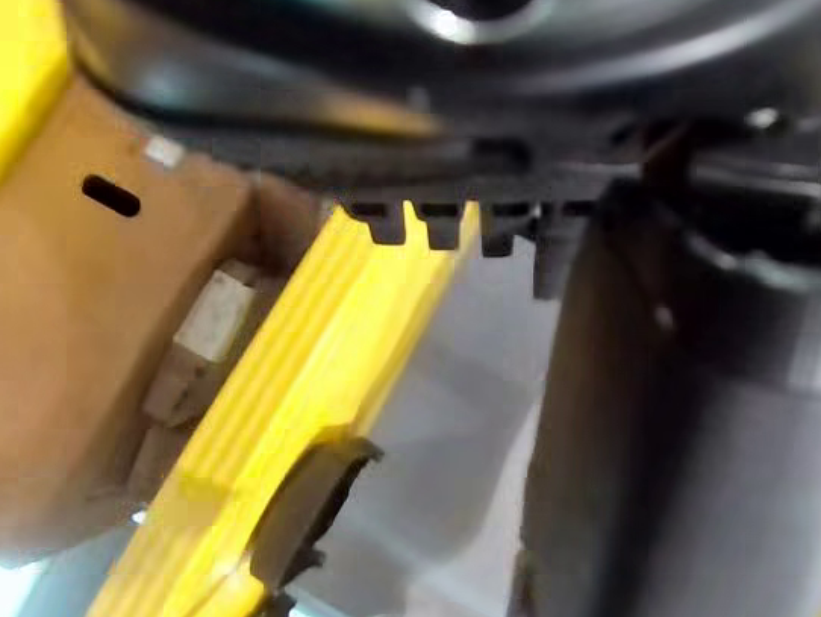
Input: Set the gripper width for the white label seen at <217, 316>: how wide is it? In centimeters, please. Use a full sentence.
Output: The white label seen at <217, 316> is roughly 5.8 cm across.
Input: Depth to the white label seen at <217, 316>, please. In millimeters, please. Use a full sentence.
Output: Measured from the camera, the white label seen at <217, 316> is 525 mm away.
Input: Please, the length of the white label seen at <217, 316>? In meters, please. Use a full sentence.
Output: The longest visible dimension of the white label seen at <217, 316> is 0.093 m.
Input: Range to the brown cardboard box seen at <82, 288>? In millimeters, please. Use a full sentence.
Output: The depth of the brown cardboard box seen at <82, 288> is 508 mm.
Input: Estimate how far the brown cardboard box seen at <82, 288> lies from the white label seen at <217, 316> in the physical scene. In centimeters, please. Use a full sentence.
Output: The direct distance between the white label seen at <217, 316> and the brown cardboard box seen at <82, 288> works out to 14.7 cm.
